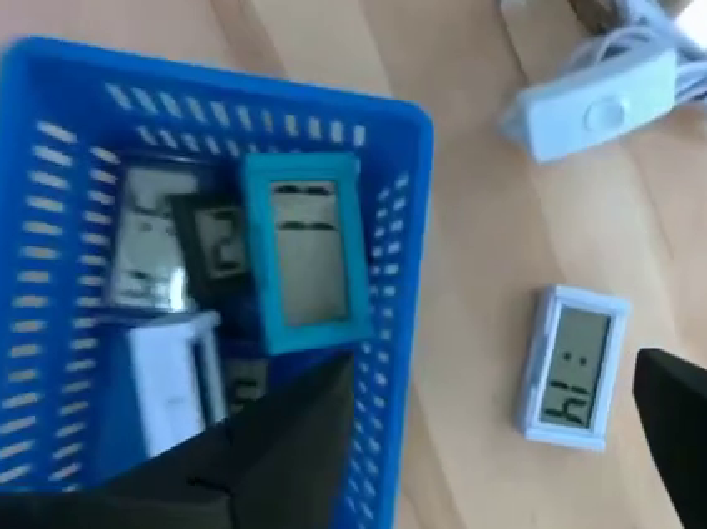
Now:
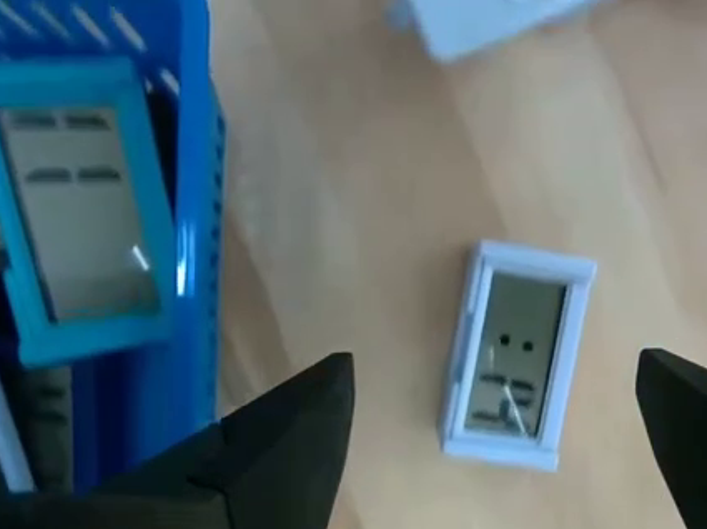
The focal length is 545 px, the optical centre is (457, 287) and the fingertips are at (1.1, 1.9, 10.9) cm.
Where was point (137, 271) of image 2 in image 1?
[339, 294]
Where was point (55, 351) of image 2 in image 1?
[287, 346]
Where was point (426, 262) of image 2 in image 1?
[509, 298]
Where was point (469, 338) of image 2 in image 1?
[544, 353]
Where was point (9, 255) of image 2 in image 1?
[267, 277]
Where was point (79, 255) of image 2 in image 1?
[305, 280]
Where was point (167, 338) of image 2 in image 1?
[358, 342]
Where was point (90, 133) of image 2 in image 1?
[320, 199]
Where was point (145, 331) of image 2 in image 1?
[342, 336]
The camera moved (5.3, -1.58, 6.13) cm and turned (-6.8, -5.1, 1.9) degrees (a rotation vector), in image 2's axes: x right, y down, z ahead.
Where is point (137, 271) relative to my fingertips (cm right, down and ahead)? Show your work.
Same point in image 1: (339, 294)
Lens distortion: small
Without the rotation = (339, 294) rotated by (6.8, 5.1, -1.9) degrees = (388, 233)
Parallax in x = 388 - 137 = 251 px
Pixels from centre = 388 - 457 = -69 px
Depth = (focal length × move right - pixels from centre × move ahead) / parallax = (545 × 5.3 - (-69) × 6.13) / 251 = (2888.5 - (-422.97)) / 251 = 3311.47 / 251 = 13.2 cm
Right of the camera = (x - centre x) × depth / focal length = (137 - 457) × 13.2 / 545 = -7.8 cm
Down from the camera = (y - centre y) × depth / focal length = (271 - 287) × 13.2 / 545 = -0.4 cm
From the fingertips = (right, down, depth) - fingertips = (-7.8, -0.4, 13.2) - (1.1, 1.9, 10.9) = (-8.9, -2.3, 2.3) cm
Would closing now pinch that exact spot? no
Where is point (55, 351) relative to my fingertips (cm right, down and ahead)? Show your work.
Same point in image 1: (287, 346)
Lens distortion: small
Without the rotation = (287, 346) rotated by (6.8, 5.1, -1.9) degrees = (341, 285)
Parallax in x = 341 - 55 = 286 px
Pixels from centre = 341 - 457 = -116 px
Depth = (focal length × move right - pixels from centre × move ahead) / parallax = (545 × 5.3 - (-116) × 6.13) / 286 = (2888.5 - (-711.08)) / 286 = 3599.58 / 286 = 12.6 cm
Right of the camera = (x - centre x) × depth / focal length = (55 - 457) × 12.6 / 545 = -9.3 cm
Down from the camera = (y - centre y) × depth / focal length = (351 - 287) × 12.6 / 545 = 1.5 cm
From the fingertips = (right, down, depth) - fingertips = (-9.3, 1.5, 12.6) - (1.1, 1.9, 10.9) = (-10.4, -0.4, 1.7) cm
Would closing now pinch that exact spot? no
